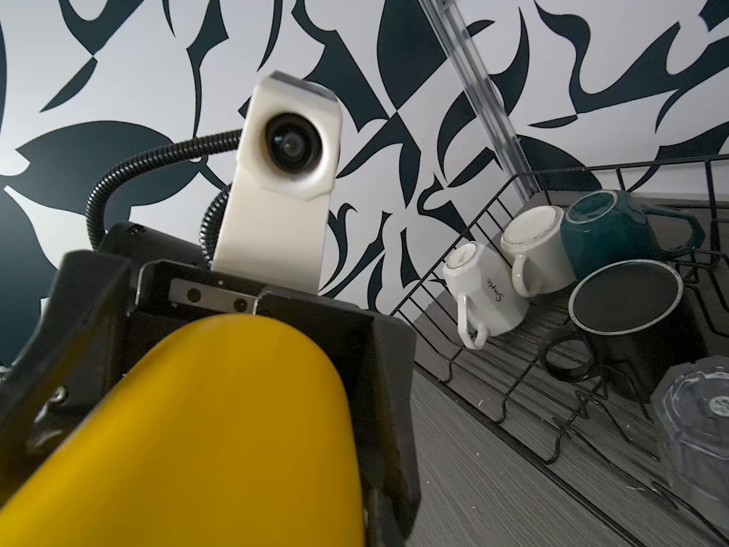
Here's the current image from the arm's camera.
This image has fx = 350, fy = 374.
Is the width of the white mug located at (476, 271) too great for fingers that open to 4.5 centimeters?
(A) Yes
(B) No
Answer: A
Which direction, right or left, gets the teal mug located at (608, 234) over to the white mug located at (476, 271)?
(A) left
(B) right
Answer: A
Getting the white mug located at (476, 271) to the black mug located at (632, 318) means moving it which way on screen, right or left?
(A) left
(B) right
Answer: B
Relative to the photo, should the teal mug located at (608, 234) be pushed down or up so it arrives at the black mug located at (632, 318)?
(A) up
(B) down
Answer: B
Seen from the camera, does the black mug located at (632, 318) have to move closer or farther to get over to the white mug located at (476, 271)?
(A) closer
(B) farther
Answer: B
